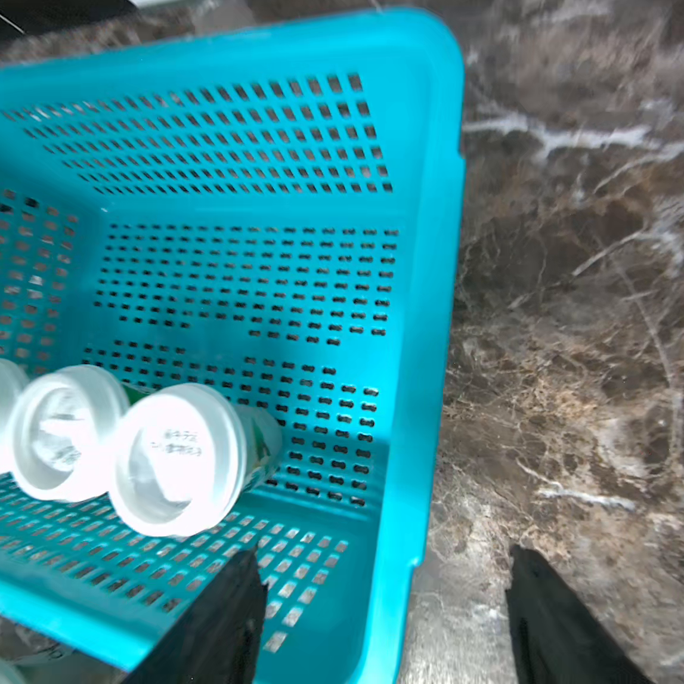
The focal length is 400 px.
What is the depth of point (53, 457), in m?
0.228
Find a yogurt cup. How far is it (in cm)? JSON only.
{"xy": [197, 449], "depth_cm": 20.5}
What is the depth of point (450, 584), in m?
0.229
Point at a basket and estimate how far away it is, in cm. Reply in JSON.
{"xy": [185, 210], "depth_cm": 31.8}
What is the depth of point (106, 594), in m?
0.181
